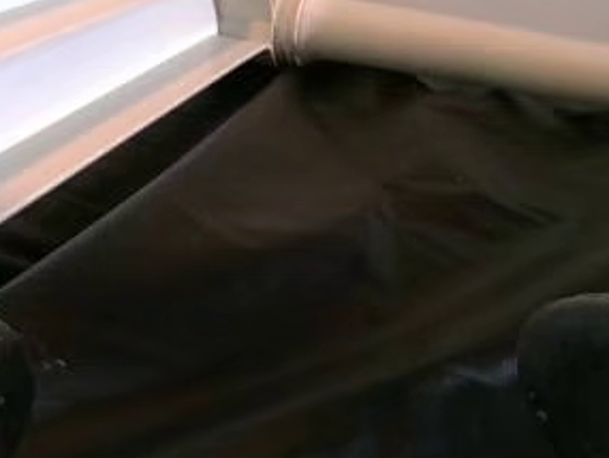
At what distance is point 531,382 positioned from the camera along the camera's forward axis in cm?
10.2

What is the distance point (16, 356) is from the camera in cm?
9.3

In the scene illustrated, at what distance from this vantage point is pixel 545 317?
9.9cm

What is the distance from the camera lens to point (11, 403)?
0.294 feet
